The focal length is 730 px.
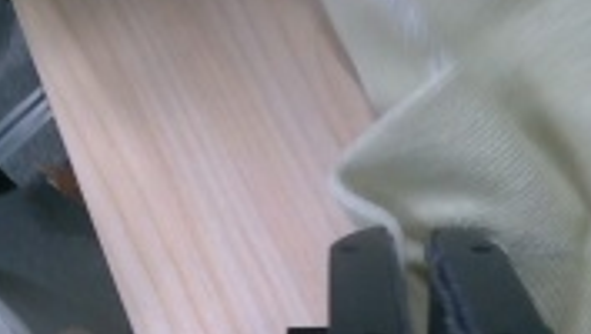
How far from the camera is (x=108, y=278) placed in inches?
10.27

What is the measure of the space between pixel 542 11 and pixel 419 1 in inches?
0.97

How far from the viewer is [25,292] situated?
29.3 centimetres

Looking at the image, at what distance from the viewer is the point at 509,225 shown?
10.2 cm

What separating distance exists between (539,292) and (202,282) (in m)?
0.08

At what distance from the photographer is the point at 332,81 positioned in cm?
16.2

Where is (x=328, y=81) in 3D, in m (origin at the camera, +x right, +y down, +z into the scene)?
(0.008, -0.018, 0.162)

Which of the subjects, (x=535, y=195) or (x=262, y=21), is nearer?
(x=535, y=195)

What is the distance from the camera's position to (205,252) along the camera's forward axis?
0.16 meters

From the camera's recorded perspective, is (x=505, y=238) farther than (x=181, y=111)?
No

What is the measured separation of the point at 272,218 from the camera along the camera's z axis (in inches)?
5.97

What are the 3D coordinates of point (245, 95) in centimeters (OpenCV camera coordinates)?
(-1.1, -1.6, 17.4)

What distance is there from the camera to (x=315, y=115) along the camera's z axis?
160 mm

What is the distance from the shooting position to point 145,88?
193 millimetres

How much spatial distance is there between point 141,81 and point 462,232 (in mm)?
119

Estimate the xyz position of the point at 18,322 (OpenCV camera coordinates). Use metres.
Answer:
(-0.104, 0.059, 0.276)

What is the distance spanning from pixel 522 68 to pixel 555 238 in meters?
0.03

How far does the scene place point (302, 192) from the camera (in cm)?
15.1

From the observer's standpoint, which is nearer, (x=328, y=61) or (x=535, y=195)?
(x=535, y=195)

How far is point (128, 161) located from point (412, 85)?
81 mm

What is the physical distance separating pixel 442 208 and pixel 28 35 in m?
0.17
